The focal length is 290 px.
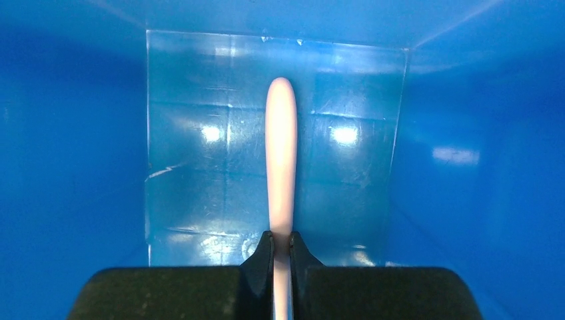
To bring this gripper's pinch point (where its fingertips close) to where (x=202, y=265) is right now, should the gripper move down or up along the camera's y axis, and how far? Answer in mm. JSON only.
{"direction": "down", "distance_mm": 20}

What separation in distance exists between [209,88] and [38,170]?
77 millimetres

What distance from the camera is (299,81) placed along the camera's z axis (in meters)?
0.139

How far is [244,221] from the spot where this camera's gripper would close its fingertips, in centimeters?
2.3

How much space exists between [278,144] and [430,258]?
0.074m

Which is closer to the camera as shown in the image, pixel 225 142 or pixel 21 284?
pixel 21 284

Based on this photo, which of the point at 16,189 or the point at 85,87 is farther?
the point at 85,87

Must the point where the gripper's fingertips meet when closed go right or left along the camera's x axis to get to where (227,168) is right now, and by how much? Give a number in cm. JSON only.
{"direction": "left", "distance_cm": 2.9}

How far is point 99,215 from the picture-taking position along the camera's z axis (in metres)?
0.117

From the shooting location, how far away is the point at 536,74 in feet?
0.220

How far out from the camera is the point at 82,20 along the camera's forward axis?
97 millimetres

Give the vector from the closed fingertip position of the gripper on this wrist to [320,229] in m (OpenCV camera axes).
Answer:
(0.020, -0.002, 0.006)

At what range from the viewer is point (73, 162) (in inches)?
3.96

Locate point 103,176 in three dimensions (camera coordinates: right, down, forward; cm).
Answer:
(-7.5, 0.5, 11.7)

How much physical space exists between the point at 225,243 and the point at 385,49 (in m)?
0.127

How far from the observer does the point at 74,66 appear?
9.6 cm

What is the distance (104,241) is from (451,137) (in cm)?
14.2

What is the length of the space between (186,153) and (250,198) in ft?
0.131

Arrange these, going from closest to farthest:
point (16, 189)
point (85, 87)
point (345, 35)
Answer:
1. point (16, 189)
2. point (85, 87)
3. point (345, 35)

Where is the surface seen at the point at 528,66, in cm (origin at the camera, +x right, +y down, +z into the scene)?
(5.8, -2.4, 6.9)

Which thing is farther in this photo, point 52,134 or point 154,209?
point 154,209

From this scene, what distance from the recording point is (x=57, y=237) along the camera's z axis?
0.097m

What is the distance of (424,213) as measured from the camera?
4.45 inches

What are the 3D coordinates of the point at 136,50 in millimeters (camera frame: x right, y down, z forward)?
(-68, -51, 129)

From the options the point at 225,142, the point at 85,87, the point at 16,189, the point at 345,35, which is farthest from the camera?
the point at 225,142

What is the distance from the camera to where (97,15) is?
103mm

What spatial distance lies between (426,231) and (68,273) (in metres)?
0.134
